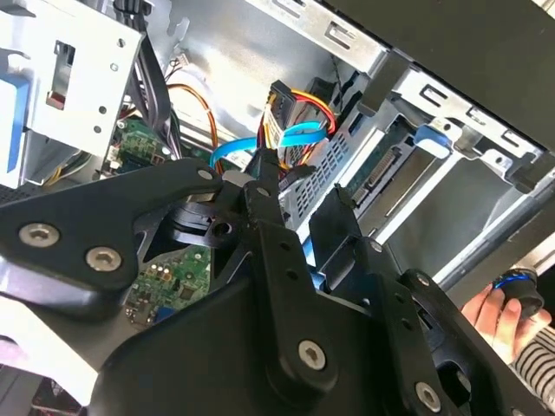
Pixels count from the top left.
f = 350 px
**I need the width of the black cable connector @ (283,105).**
1.2 centimeters

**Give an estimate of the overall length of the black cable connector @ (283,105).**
2.5 centimeters

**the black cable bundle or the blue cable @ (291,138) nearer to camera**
The black cable bundle

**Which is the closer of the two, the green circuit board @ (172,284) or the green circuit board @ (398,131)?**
The green circuit board @ (398,131)

